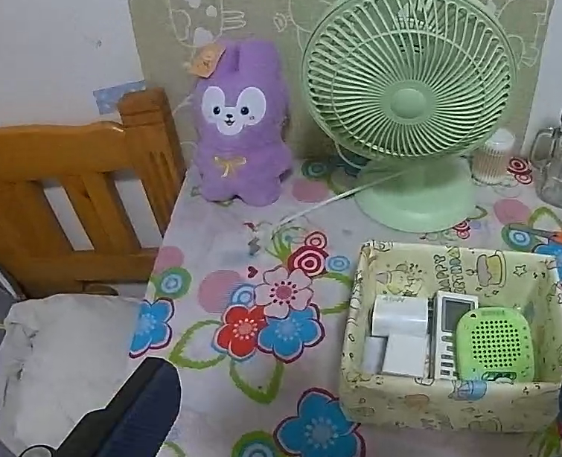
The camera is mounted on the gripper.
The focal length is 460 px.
(1) How much distance separates the camera from pixel [291, 184]?
Solution: 26.9 inches
(2) What is the depth value of pixel [271, 137]?
Solution: 23.9 inches
(3) How far does the wooden bed @ [12, 209] lie from the point of view of this shot?
Solution: 31.5 inches
(4) Is the distance from the camera to the white remote @ [449, 332] greater than the distance to the cotton-swab jar @ [493, 156]?
Solution: no
(5) Is the pale yellow fabric box @ [439, 406] nearer the camera than pixel [537, 189], or is it the reverse?
Solution: the pale yellow fabric box @ [439, 406]
